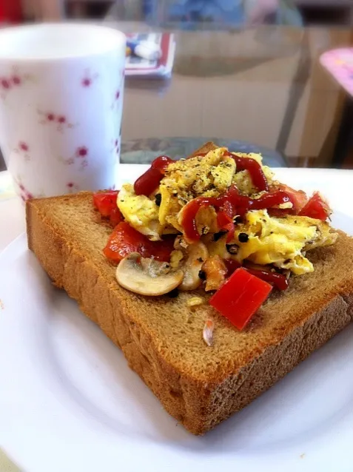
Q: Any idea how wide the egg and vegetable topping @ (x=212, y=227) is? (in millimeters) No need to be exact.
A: 80 mm
